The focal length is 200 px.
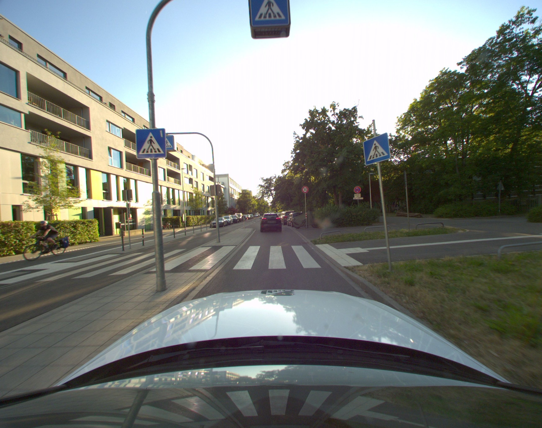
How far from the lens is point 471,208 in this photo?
17.9m

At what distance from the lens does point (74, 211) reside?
18127 millimetres

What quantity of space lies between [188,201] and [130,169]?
55.6 feet

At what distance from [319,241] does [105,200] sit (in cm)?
2344

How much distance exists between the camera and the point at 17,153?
46.9 feet

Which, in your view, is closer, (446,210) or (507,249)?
(507,249)

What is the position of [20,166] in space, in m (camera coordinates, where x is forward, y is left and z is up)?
(14.38, 18.00, 3.28)

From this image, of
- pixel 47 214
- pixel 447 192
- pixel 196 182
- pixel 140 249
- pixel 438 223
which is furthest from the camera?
pixel 196 182

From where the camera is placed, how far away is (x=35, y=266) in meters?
7.72

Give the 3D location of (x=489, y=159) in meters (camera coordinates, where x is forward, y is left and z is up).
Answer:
(18.31, -19.35, 4.71)

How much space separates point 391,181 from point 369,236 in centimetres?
2389

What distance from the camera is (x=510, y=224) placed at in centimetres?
1124

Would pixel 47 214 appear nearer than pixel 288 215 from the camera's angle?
Yes

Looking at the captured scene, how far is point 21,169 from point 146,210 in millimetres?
14110

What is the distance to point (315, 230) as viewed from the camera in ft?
51.0

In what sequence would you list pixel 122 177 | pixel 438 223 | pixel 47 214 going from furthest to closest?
pixel 122 177, pixel 47 214, pixel 438 223

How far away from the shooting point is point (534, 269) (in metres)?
4.05

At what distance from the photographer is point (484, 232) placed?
9423 mm

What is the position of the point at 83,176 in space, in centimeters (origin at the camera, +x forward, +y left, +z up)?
(1913, 1809, 337)

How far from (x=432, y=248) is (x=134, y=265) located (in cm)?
1019

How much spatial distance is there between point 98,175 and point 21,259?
14.1m

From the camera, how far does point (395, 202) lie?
37.1 metres

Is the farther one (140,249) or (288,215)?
(288,215)
